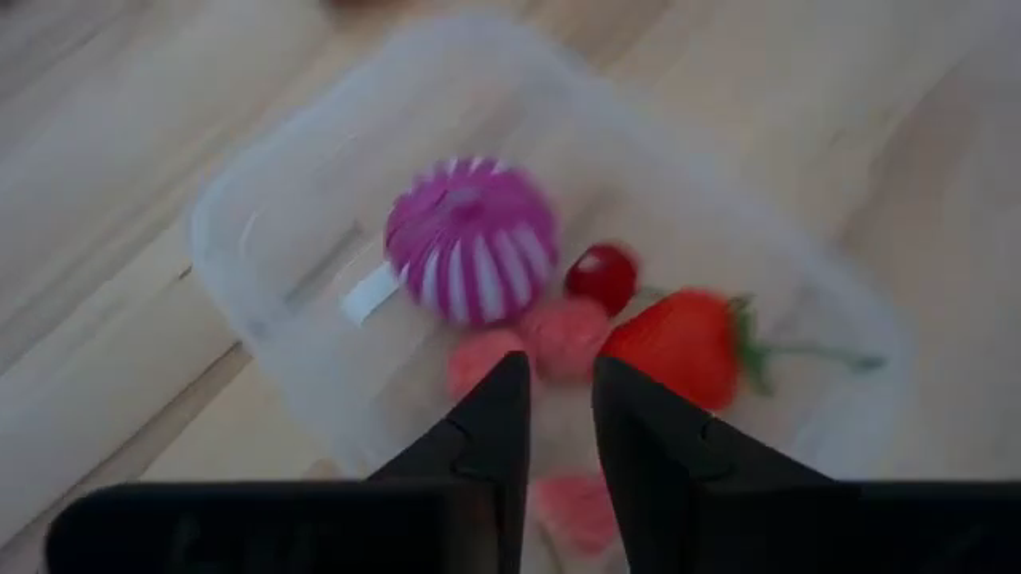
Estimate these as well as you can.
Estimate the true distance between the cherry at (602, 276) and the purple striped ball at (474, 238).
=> 4.4 cm
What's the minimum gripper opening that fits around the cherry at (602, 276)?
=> 2.2 cm
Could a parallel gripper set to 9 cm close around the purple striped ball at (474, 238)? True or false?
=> true
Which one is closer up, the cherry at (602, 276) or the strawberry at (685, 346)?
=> the strawberry
